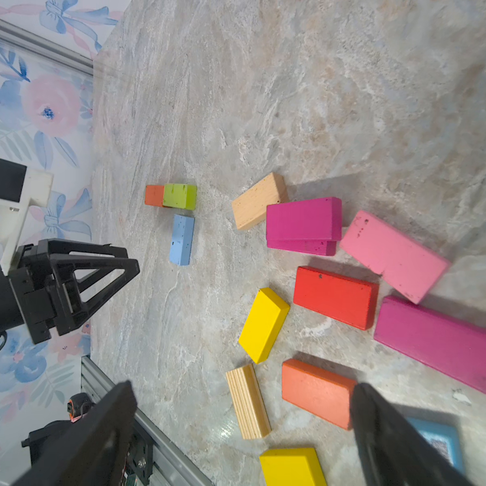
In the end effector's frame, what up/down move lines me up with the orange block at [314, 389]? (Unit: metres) Down by 0.104 m.
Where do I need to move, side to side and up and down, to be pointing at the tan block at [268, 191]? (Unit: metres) Right by 0.017 m and up by 0.016 m.
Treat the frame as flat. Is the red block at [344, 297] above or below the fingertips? Above.
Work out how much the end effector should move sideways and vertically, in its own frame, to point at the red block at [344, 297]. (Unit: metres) Right by 0.069 m and down by 0.033 m.
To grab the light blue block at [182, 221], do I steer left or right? Left.
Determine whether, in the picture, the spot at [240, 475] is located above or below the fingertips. Below.
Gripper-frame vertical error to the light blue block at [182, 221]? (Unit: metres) Down by 0.047 m.
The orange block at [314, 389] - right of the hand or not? Yes.
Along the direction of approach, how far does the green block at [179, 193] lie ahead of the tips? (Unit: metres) Approximately 0.285 m.
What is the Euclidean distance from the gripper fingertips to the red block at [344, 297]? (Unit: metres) Approximately 0.124 m.
